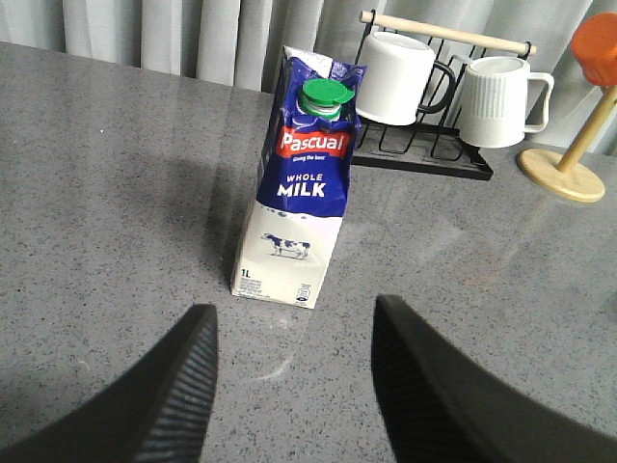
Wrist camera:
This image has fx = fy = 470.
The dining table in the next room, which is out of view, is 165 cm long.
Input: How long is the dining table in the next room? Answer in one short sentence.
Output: The dining table is 165 cm long.
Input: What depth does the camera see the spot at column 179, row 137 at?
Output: From the viewpoint of this photo, the spot at column 179, row 137 is 59.0 cm away.
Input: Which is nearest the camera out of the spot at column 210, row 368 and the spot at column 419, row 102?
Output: Weighing the spot at column 210, row 368 against the spot at column 419, row 102 for camera distance, the nearer is the spot at column 210, row 368.
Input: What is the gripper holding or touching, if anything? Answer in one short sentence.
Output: The gripper is not holding or touching anything.
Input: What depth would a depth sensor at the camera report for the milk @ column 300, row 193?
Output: The camera is separated from the milk @ column 300, row 193 by 33.8 cm.
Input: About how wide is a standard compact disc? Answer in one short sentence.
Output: A standard compact disc is 12 cm across.
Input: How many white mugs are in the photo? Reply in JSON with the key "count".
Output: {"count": 2}
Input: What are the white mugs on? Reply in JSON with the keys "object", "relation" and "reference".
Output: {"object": "white mugs", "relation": "on", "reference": "black rack"}
